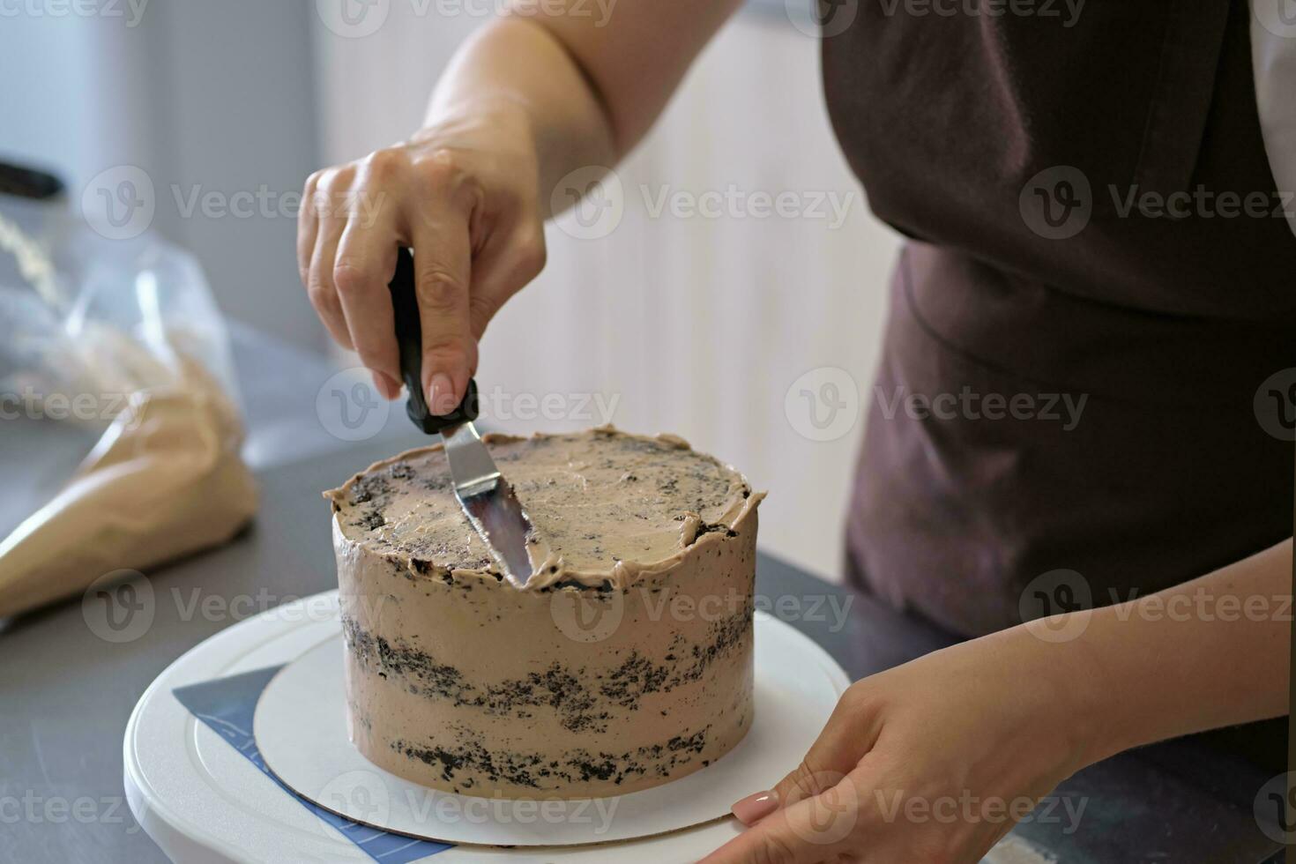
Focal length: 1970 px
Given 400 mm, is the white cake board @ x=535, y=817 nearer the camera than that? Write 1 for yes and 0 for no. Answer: 0
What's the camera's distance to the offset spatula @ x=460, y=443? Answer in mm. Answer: 778 mm.
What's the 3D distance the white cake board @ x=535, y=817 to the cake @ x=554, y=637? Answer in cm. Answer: 6.7 cm.
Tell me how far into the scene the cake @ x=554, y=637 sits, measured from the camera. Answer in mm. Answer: 707 mm.
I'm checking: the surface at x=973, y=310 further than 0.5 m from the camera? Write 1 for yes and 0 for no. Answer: 1
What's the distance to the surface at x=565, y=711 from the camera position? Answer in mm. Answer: 721 mm.
